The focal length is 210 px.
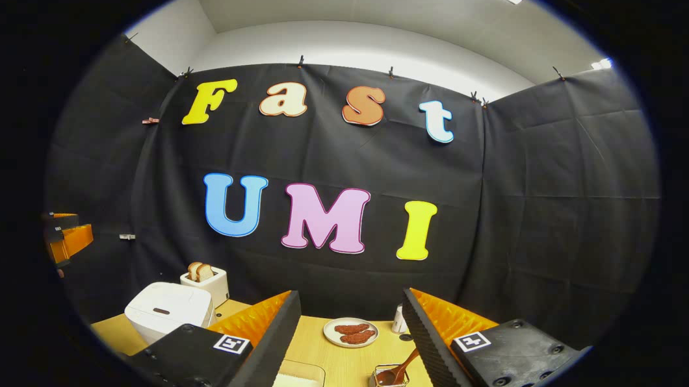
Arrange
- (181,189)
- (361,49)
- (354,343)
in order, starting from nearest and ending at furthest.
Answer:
(354,343) < (181,189) < (361,49)

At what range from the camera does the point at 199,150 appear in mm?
856

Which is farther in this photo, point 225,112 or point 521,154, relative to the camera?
point 225,112

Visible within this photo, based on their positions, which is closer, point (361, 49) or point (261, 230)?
point (261, 230)

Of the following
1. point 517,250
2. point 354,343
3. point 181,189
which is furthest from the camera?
point 181,189

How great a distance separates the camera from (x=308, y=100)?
0.940 metres

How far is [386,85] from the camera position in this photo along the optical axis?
0.989 meters

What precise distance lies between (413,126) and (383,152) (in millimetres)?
235

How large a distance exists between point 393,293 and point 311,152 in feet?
2.739

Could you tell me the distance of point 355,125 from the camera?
0.947 meters

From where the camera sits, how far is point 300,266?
852mm

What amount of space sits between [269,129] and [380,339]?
3.658 ft

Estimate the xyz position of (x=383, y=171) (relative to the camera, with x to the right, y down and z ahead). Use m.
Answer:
(0.173, -0.111, 0.921)

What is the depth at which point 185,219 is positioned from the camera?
0.816 m

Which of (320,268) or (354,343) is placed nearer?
(354,343)

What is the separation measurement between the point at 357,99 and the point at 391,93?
0.196 m

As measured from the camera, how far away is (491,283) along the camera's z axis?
0.714 metres

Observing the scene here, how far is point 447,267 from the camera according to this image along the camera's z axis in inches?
34.70

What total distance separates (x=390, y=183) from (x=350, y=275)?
49.9 centimetres

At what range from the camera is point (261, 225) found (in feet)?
2.843

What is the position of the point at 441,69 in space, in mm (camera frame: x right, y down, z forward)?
(656, -987, 1089)

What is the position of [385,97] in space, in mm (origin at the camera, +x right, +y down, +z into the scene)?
(213, -578, 977)

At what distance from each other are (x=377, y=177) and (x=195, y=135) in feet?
3.193
